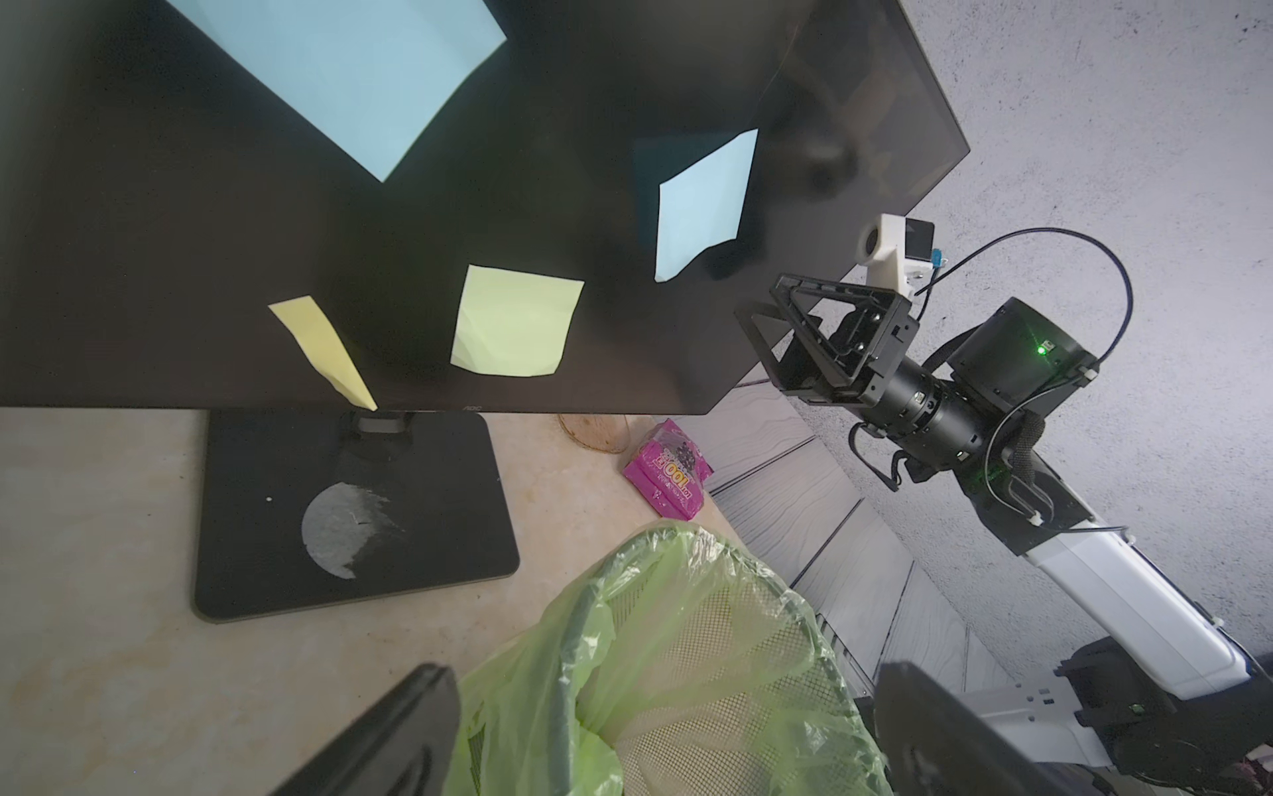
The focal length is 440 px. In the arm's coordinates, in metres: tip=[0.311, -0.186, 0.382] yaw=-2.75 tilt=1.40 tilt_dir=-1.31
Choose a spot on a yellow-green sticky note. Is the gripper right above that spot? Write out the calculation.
Yellow-green sticky note: at (514, 308)
Spot straight below the gripper: below the image
Error right in the image ≈ -0.047 m
Error up in the image ≈ 0.227 m
Image right, in the arm's axes = (cos(yaw), sin(yaw)) = (cos(-2.75), sin(-2.75)) = (-0.924, -0.382)
Image up, in the arm's axes = (-sin(yaw), cos(yaw)) = (0.382, -0.924)
Move = error right × image right + error up × image up = -0.047 × (-0.924, -0.382) + 0.227 × (0.382, -0.924) = (0.130, -0.192) m
Goal = tip + move = (0.311, -0.186) + (0.130, -0.192) = (0.441, -0.378) m
Distance to move = √(0.130² + (-0.192)²) = 0.232 m
Lined up (within 0.02 m)? 0.232 ≥ 0.02, so no
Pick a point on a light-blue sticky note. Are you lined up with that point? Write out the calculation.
Light-blue sticky note: at (368, 62)
Spot straight below the gripper: below the image
Error right in the image ≈ -0.138 m
Error up in the image ≈ 0.167 m
Image right, in the arm's axes = (cos(yaw), sin(yaw)) = (cos(-2.75), sin(-2.75)) = (-0.924, -0.382)
Image up, in the arm's axes = (-sin(yaw), cos(yaw)) = (0.382, -0.924)
Move = error right × image right + error up × image up = -0.138 × (-0.924, -0.382) + 0.167 × (0.382, -0.924) = (0.191, -0.102) m
Goal = tip + move = (0.311, -0.186) + (0.191, -0.102) = (0.502, -0.288) m
Distance to move = √(0.191² + (-0.102)²) = 0.217 m
Lined up (within 0.02 m)? 0.217 ≥ 0.02, so no
